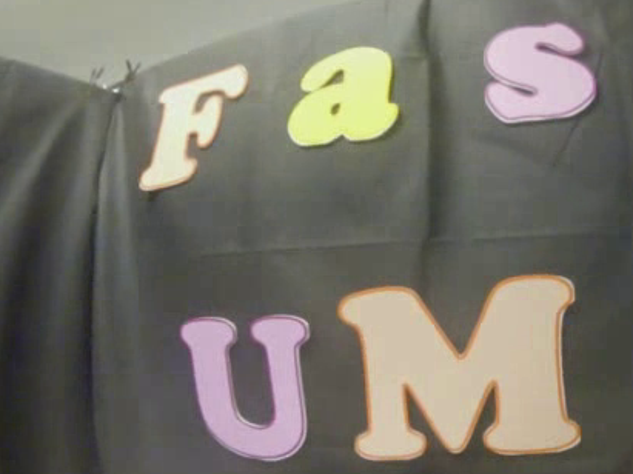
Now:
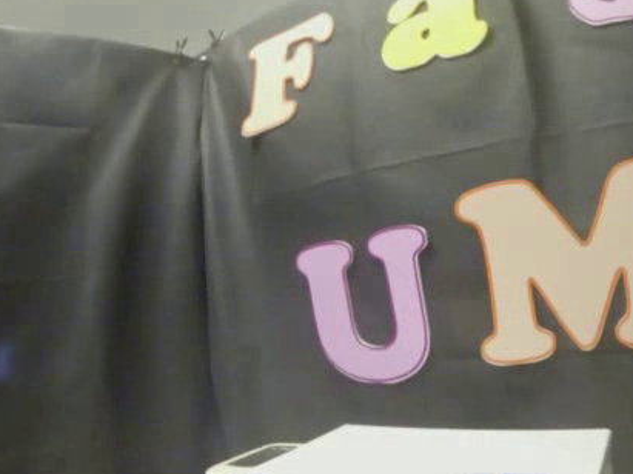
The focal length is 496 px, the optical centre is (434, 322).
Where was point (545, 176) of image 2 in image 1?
[431, 283]
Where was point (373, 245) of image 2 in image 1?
[256, 330]
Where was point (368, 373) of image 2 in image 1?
[248, 448]
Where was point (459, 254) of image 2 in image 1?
[339, 352]
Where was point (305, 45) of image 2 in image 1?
[215, 98]
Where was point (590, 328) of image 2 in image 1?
[459, 433]
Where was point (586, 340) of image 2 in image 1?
[454, 444]
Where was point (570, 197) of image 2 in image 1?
[452, 309]
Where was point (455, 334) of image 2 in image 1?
[331, 425]
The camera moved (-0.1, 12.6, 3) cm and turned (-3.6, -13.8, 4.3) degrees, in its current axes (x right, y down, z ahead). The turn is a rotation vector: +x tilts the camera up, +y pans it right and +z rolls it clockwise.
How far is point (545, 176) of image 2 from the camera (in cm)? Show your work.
Same point in image 1: (431, 283)
Lens distortion: too large to triangulate
Estimated depth ≈ 70.7 cm
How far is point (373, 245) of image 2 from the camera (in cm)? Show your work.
Same point in image 1: (256, 330)
Lens distortion: too large to triangulate
Estimated depth ≈ 85.1 cm
